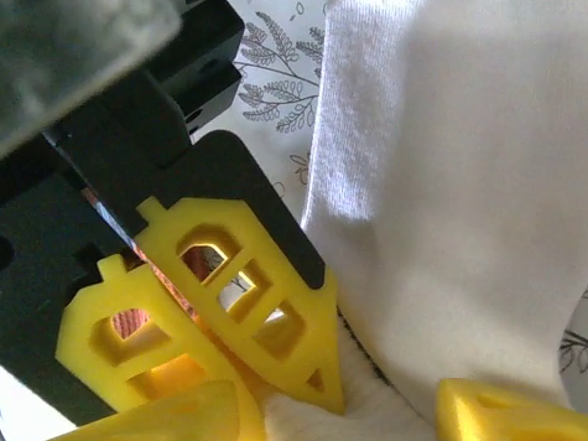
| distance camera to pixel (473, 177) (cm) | 10.8 |
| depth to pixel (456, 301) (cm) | 10.9 |
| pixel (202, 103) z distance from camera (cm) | 12.9 |
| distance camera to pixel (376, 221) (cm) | 12.4 |
